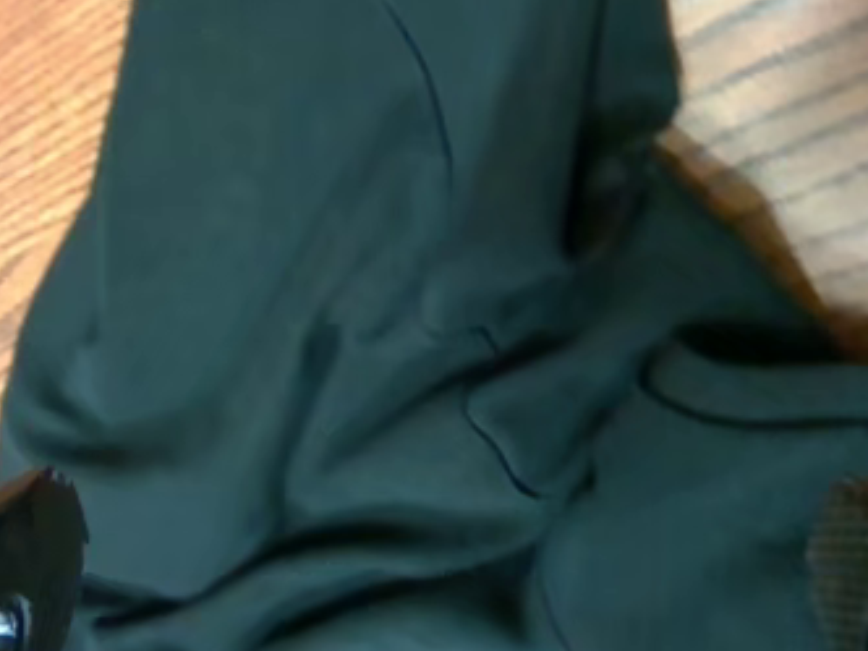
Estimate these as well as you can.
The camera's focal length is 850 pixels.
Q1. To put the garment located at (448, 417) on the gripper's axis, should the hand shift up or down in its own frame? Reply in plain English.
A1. To aim directly at the garment located at (448, 417), the end effector must shift, in its own frame, down.

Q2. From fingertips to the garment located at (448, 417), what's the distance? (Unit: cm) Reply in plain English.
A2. Measured at the fingertips, my distance to the garment located at (448, 417) is 14.3 cm.

